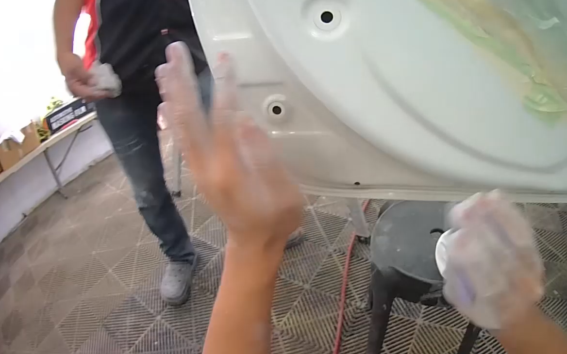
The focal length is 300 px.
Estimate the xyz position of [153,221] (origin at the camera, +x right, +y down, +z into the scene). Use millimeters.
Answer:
(-451, 147, 937)

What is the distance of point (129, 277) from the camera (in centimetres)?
110.9

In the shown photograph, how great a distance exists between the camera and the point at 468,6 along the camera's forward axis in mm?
134

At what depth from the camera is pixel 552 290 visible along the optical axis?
69.8 cm

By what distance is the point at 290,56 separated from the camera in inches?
7.76

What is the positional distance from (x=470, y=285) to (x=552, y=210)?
5.145ft

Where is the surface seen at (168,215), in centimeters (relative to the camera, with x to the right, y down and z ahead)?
(-36.9, 11.9, 89.1)

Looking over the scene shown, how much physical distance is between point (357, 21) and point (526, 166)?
0.607ft

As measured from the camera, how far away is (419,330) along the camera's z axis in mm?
767

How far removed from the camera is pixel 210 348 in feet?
0.88

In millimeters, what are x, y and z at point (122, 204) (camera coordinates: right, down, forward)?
(-1031, 168, 1672)

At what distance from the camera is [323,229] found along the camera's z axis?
1255 millimetres

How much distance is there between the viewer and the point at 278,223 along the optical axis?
21.0 centimetres

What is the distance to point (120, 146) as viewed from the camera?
2.315 ft
